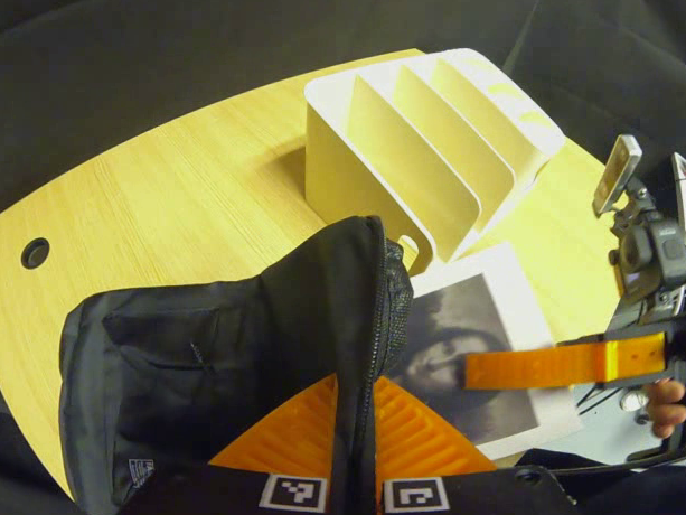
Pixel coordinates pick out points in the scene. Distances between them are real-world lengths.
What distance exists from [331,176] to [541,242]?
358mm

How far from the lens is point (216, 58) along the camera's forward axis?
18.48 inches

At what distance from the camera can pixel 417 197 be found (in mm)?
414

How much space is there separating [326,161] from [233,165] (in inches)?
7.98

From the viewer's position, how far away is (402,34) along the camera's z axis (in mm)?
634

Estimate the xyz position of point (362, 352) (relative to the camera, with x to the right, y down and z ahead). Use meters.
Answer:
(0.007, 0.041, 0.133)

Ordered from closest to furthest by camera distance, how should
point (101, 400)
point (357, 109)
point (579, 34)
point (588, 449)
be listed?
point (101, 400)
point (357, 109)
point (579, 34)
point (588, 449)

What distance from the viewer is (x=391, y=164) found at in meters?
0.413

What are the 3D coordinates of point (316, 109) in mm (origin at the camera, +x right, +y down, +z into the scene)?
(-27, -165, 323)

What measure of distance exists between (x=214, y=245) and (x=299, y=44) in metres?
0.451

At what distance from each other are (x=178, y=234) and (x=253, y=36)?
0.385 metres

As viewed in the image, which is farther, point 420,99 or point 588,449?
point 588,449

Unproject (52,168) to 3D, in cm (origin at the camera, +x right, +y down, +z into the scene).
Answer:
(-47.0, -15.6, 41.7)

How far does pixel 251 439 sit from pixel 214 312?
0.827 ft

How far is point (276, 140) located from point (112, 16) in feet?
1.139

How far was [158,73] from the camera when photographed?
0.422m

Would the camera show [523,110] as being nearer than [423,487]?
No

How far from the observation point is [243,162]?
0.505 metres

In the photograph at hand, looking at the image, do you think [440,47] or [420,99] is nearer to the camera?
[420,99]

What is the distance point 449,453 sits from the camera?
0.085 m

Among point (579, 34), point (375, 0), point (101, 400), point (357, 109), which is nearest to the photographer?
point (101, 400)

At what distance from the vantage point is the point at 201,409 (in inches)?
11.31

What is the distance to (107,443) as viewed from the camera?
23.9cm
